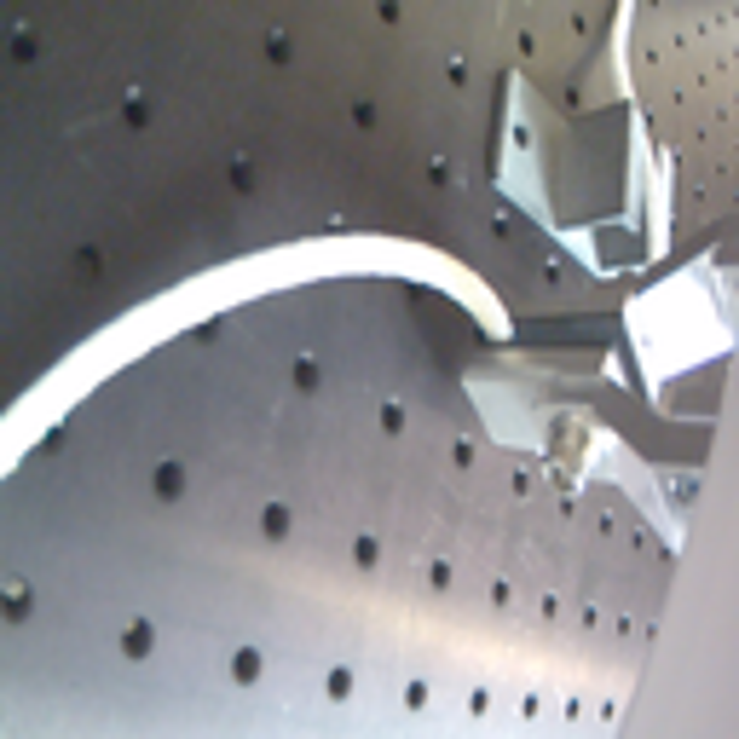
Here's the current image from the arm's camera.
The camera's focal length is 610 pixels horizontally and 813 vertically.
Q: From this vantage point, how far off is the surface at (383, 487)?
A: 5.6 inches
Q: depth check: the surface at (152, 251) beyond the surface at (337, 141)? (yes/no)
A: No
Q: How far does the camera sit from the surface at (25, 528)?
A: 3.8 inches
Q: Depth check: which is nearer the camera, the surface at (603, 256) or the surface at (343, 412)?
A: The surface at (343, 412)
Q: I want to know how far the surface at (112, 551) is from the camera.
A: 4.2 inches
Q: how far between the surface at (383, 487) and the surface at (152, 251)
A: 2.6 inches
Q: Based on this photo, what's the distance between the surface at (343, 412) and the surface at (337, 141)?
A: 1.9 inches
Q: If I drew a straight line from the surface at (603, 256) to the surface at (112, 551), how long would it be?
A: 6.3 inches
